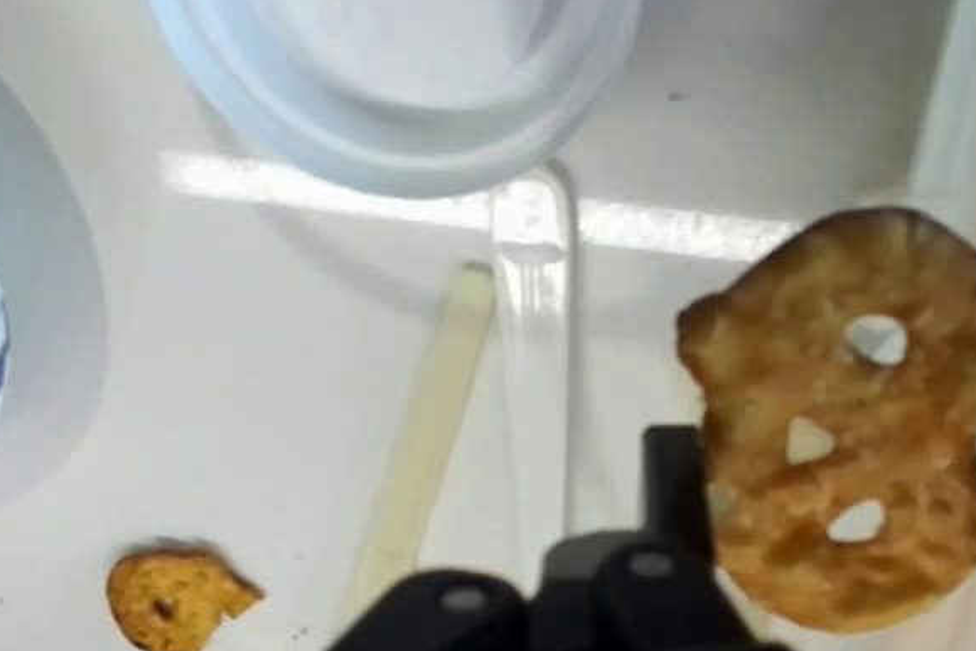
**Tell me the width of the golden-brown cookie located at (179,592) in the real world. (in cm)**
2.8 cm

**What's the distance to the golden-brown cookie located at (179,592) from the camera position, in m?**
0.317 m

